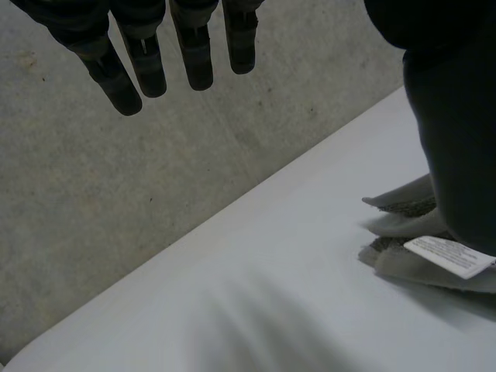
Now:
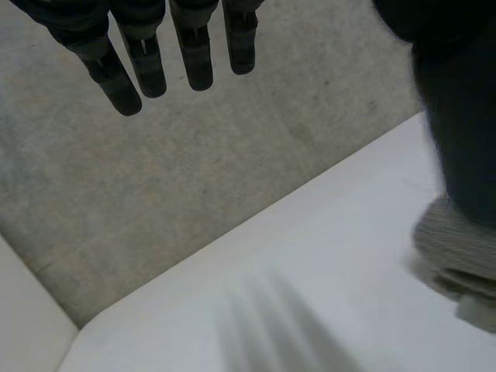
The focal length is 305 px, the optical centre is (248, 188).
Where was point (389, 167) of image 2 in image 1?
[331, 166]
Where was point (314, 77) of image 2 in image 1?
[257, 84]
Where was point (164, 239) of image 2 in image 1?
[107, 252]
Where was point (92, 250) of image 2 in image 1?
[21, 270]
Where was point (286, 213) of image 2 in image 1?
[236, 216]
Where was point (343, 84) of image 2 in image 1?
[285, 92]
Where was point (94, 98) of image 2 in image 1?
[22, 100]
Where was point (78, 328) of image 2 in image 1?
[3, 364]
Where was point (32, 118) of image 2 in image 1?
out of view
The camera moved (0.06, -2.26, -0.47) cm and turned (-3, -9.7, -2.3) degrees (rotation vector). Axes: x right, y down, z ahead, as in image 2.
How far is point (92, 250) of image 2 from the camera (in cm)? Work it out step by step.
Match in image 1: (21, 270)
Lens distortion: small
Corrected for the turn = (21, 270) rotated by (3, 9.7, 2.3) degrees = (92, 239)
Disparity in y = 239 - 250 = -11 px
Pixels from centre = 239 - 188 = 51 px
Depth = (focal length * move down - pixels from centre * move ahead) / disparity = (305 * (-2.26) - 51 * (-0.47)) / (-11) = (-689.3 - (-23.97)) / (-11) = -665.33 / (-11) = 60.5 cm
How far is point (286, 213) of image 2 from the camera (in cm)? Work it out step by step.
Match in image 1: (236, 216)
Lens distortion: small
Corrected for the turn = (236, 216) rotated by (3, 9.7, 2.3) degrees = (287, 201)
Disparity in y = 201 - 213 = -12 px
Pixels from centre = 201 - 188 = 13 px
Depth = (focal length * move down - pixels from centre * move ahead) / disparity = (305 * (-2.26) - 13 * (-0.47)) / (-12) = (-689.3 - (-6.11)) / (-12) = -683.19 / (-12) = 56.9 cm
